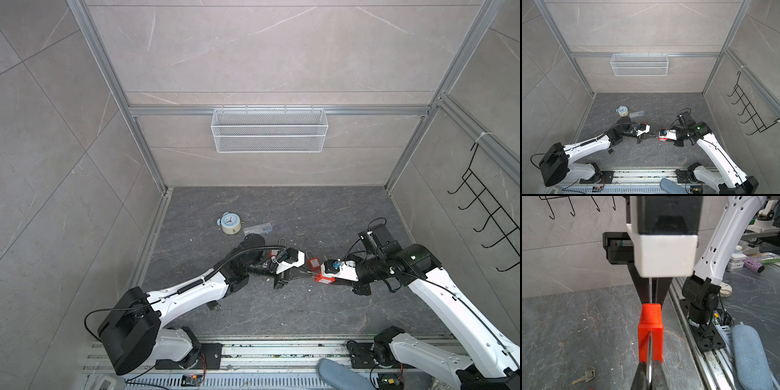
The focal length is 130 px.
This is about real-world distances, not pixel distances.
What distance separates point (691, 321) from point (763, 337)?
0.191 m

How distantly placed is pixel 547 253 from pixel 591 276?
194mm

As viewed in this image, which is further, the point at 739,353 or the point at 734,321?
the point at 734,321

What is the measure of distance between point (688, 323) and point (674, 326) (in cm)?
4.4

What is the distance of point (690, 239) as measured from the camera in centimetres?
6.7

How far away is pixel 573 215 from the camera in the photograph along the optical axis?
1.699 feet

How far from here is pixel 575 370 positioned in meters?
0.337

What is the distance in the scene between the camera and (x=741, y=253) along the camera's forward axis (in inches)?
26.18

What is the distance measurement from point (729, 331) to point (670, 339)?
0.172m

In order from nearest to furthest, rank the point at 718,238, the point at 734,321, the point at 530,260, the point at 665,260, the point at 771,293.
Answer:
the point at 665,260
the point at 718,238
the point at 734,321
the point at 771,293
the point at 530,260

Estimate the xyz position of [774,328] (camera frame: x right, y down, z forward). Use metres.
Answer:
(0.355, 0.095, 0.389)

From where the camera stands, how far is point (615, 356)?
1.183 ft

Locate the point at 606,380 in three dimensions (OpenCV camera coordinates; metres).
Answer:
(-0.104, 0.192, 0.314)

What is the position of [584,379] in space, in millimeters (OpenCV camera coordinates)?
(-158, 192, 318)

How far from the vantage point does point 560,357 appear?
36.9 centimetres

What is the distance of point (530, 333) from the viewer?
44.0cm

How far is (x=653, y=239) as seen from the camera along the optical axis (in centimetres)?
6.5

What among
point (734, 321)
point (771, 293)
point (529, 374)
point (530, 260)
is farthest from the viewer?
point (530, 260)

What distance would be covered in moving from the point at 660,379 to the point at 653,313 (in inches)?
2.18

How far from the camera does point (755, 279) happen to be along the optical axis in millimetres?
582

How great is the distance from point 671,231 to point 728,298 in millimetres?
520

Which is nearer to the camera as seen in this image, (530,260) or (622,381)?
(622,381)

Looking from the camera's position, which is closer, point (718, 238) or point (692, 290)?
point (718, 238)
